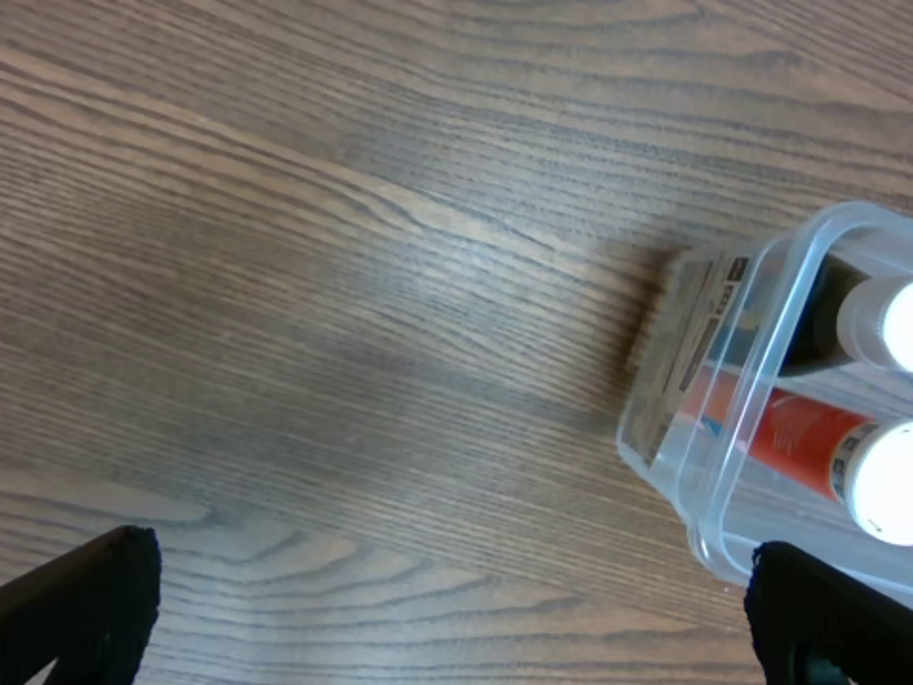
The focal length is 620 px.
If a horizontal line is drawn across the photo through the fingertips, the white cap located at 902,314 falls above it.
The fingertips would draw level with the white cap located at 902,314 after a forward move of 9.9 cm.
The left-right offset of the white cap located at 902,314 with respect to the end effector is 13.7 cm to the right.
